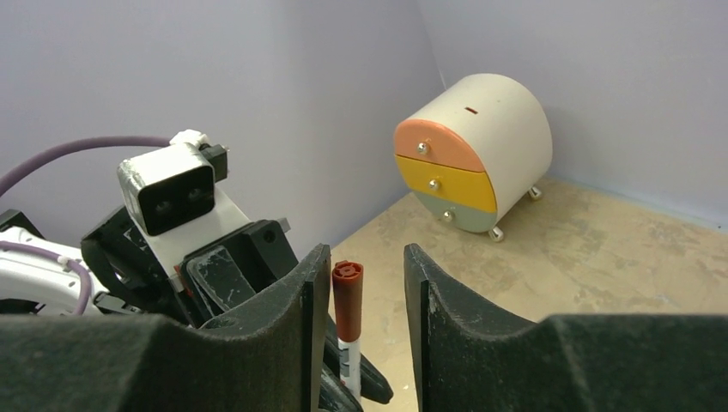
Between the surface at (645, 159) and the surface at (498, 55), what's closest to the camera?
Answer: The surface at (645, 159).
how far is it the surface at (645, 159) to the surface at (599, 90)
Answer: 5.1 inches.
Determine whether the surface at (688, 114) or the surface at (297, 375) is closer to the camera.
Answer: The surface at (297, 375).
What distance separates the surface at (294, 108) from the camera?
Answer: 30.3 inches.
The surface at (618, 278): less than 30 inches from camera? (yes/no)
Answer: Yes.
